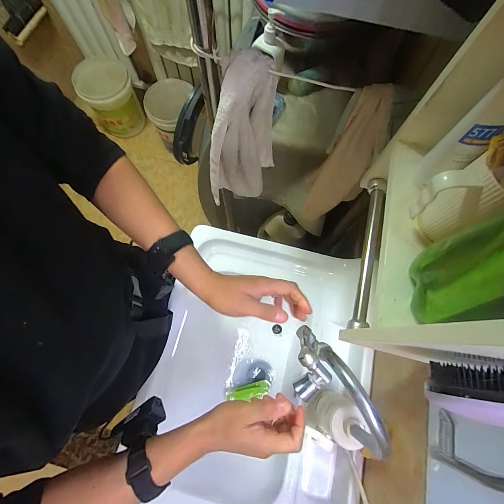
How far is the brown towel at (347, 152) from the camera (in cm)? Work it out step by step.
Edge pixels: (387, 84), (317, 219)
Actual span ≈ 32.8 cm
Span in pixels = √((387 - 317)² + (219 - 84)²) = 152 px
Focal length ≈ 260 px
Distance from the camera = focal length · actual span / span in pixels = 260 · 32.8 / 152 = 56.1 cm
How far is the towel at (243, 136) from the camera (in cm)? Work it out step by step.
Edge pixels: (246, 49), (240, 196)
Actual span ≈ 32.4 cm
Span in pixels = √((246 - 240)² + (196 - 49)²) = 147 px
Distance from the camera = focal length · actual span / span in pixels = 260 · 32.4 / 147 = 57.3 cm
